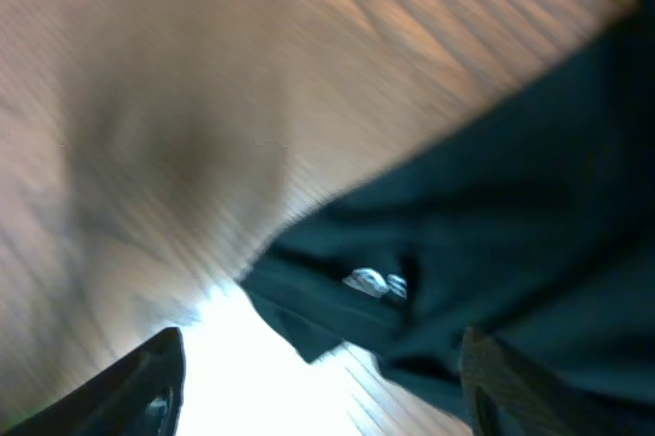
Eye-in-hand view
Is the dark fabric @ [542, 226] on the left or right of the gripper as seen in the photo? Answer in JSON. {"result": "right"}
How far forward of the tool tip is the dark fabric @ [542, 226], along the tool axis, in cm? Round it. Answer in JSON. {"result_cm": 11}
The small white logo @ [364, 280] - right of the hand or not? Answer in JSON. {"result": true}
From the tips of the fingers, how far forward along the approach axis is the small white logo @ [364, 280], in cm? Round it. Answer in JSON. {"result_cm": 11}
